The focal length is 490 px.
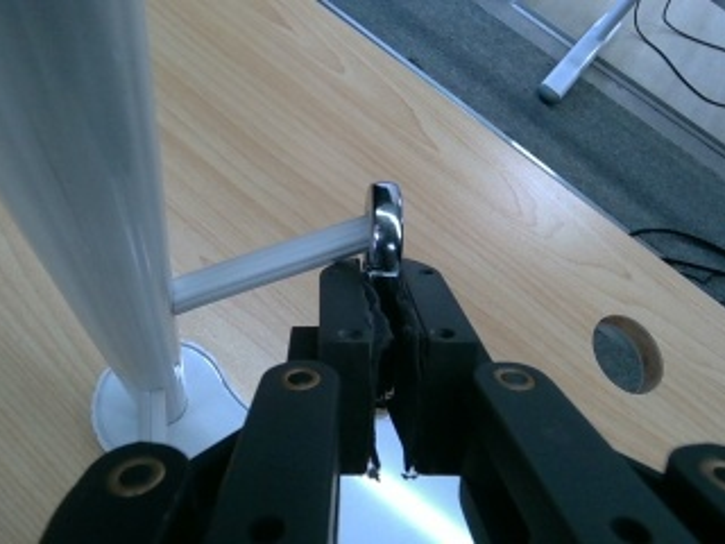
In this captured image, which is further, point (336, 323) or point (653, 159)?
point (653, 159)

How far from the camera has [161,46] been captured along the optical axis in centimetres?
30.5

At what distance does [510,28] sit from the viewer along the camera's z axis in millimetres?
1490

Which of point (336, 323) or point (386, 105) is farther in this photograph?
point (386, 105)

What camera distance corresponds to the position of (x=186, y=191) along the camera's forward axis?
0.269m

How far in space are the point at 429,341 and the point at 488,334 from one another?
0.221 metres

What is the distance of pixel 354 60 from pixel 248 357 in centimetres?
22.5

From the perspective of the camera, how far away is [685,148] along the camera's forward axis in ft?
4.901

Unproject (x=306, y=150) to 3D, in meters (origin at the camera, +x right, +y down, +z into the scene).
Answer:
(-0.035, -0.075, 0.304)

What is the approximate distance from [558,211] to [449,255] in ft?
0.315

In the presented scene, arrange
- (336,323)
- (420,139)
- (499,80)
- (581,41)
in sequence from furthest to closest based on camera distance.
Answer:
(581,41) > (499,80) > (420,139) > (336,323)

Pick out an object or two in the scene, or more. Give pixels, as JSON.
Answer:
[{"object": "short side peg", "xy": [252, 266]}]

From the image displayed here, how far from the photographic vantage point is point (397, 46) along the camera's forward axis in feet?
4.359

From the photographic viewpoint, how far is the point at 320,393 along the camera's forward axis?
0.068m

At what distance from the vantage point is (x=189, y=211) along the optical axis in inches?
10.42

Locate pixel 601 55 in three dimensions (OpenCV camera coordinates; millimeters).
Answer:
(741, -674, 1566)

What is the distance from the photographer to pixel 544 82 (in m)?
1.385

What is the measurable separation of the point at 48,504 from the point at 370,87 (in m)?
0.300
